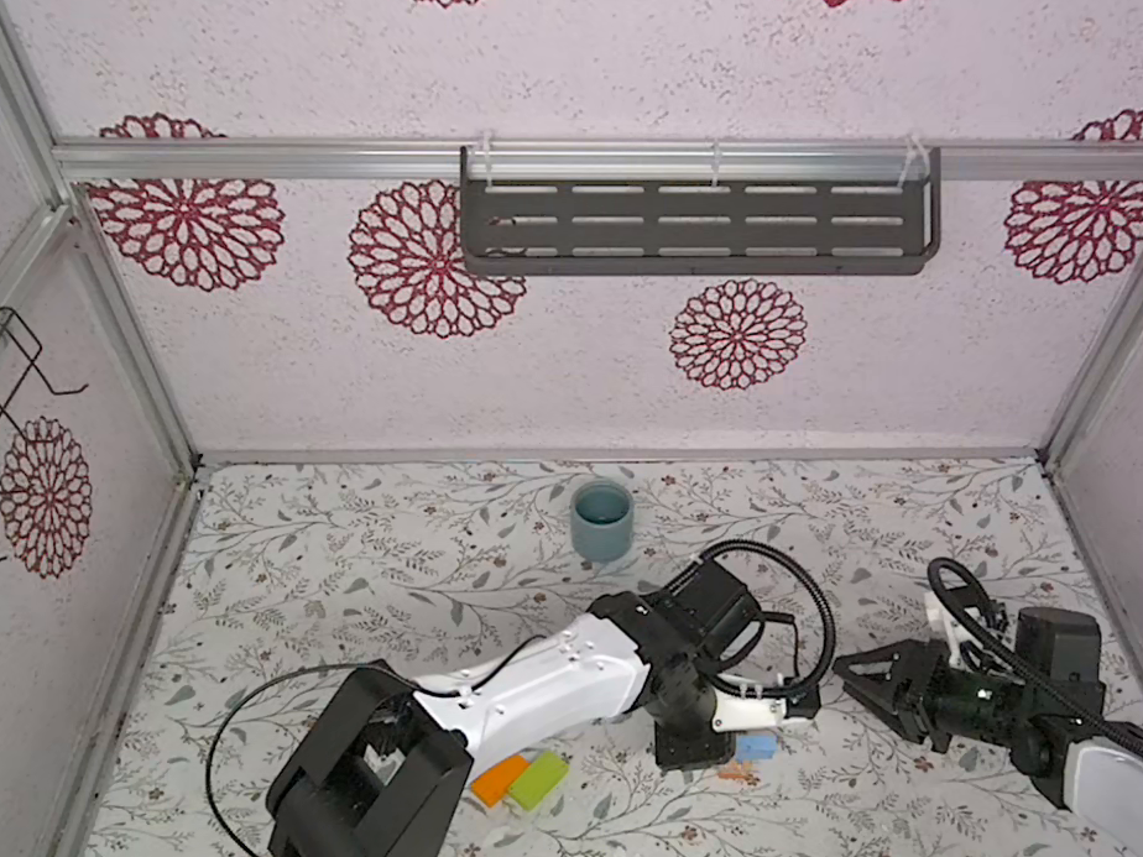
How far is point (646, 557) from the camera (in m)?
1.132
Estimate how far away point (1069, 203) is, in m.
1.010
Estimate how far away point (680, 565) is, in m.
1.129
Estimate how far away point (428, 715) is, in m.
0.530
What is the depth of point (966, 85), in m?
0.909
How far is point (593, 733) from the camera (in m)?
0.985
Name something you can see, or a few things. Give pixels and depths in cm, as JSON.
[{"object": "green rectangular block", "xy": [543, 773], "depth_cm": 95.3}, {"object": "teal cup", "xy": [603, 522], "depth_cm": 109.2}]
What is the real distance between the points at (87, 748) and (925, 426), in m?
1.116
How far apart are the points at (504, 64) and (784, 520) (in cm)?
61.8
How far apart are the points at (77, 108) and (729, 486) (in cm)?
83.6
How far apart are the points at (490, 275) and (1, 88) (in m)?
0.503
